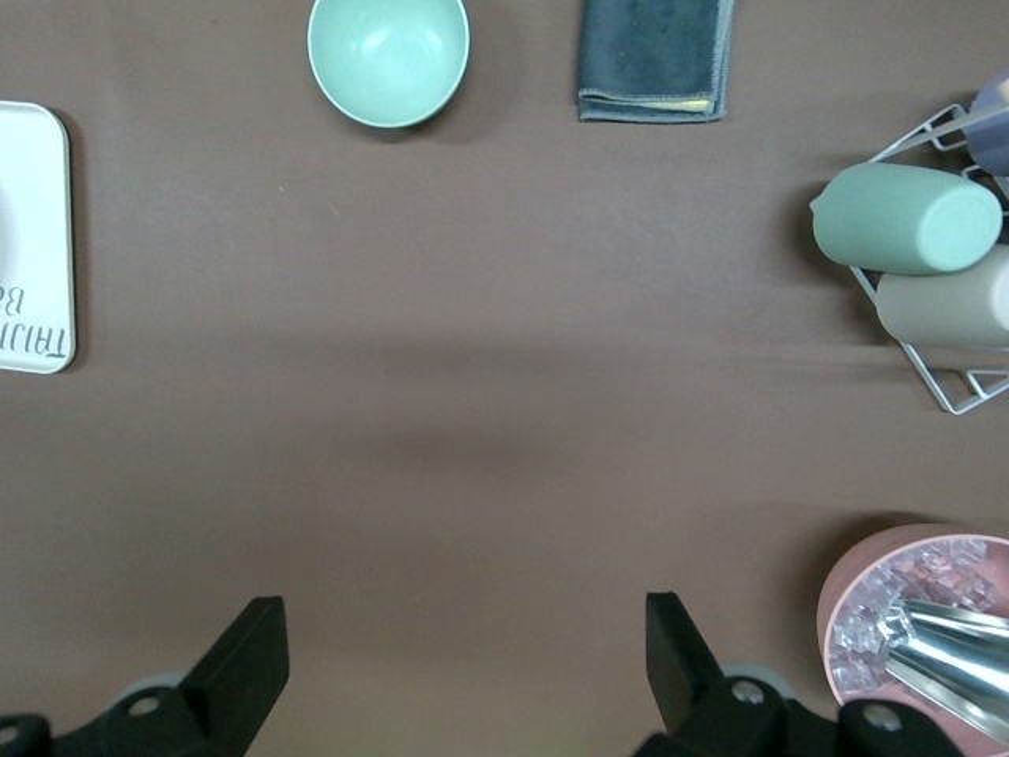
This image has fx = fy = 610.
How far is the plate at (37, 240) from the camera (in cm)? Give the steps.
True span ~ 26.6 cm
Edge pixels: (37, 106), (37, 372)
Span in pixels = 372 - 106 = 266 px
Depth = focal length * true span / span in pixels = 610 * 26.6 / 266 = 61.0 cm
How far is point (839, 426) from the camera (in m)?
0.55
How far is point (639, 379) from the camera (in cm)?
56.6
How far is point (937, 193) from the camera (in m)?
0.37
